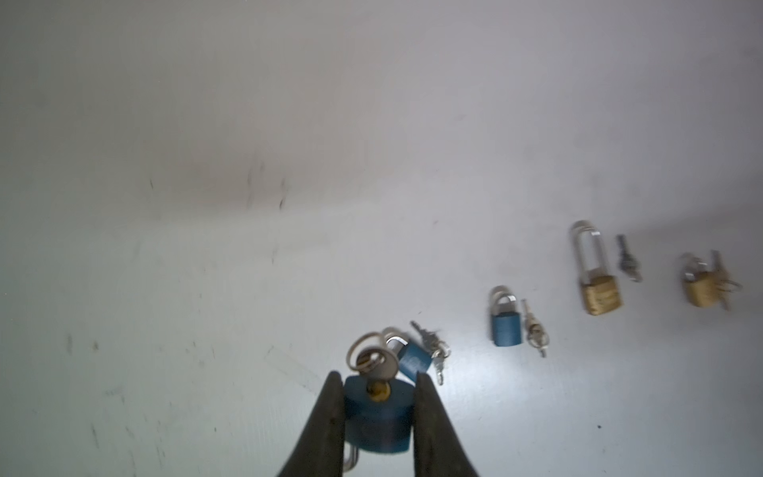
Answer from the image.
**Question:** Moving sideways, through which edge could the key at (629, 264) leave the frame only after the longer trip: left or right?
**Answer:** left

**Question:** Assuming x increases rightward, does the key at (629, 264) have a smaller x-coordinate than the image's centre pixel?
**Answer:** no

